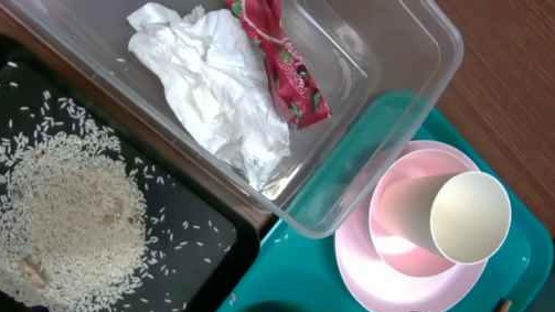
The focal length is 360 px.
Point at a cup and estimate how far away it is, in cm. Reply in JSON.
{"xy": [465, 208], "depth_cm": 30.2}
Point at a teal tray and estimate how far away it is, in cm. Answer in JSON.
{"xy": [290, 282], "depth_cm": 36.0}
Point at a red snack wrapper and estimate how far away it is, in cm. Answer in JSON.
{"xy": [303, 109], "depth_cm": 28.8}
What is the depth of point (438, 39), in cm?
26.0
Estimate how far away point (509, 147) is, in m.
0.403
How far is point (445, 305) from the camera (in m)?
0.383
